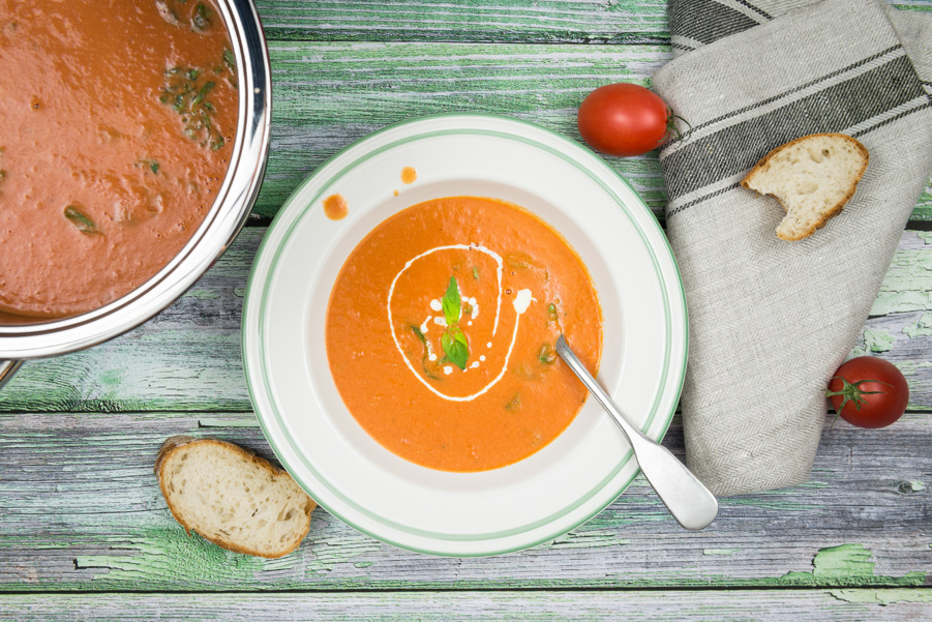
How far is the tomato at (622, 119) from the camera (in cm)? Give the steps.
Edges: (577, 118), (668, 118)
Physical size ≈ 5.1 cm
Apparent size = 668 − 577 = 91 px
Focal length ≈ 1140 px
Depth = focal length × physical size ÷ apparent size = 1140 × 5.1 ÷ 91 = 63.9 cm
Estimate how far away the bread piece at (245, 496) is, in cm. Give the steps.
Edges: (154, 465), (310, 525)
Physical size ≈ 9.4 cm
Apparent size = √((310 − 154)² + (525 − 465)²) = 167 px
Depth = focal length × physical size ÷ apparent size = 1140 × 9.4 ÷ 167 = 64.2 cm
